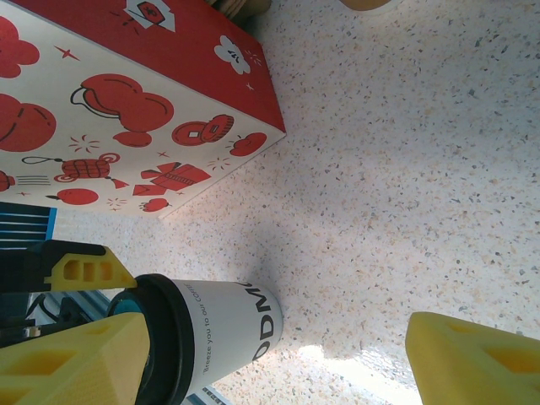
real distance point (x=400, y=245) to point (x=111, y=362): 19.5 cm.
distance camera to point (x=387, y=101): 24.0 cm.
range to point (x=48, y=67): 17.9 cm.
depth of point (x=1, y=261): 14.7 cm.
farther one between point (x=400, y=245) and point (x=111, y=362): Point (x=400, y=245).
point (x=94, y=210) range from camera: 35.2 cm.
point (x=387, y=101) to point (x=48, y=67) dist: 21.6 cm.
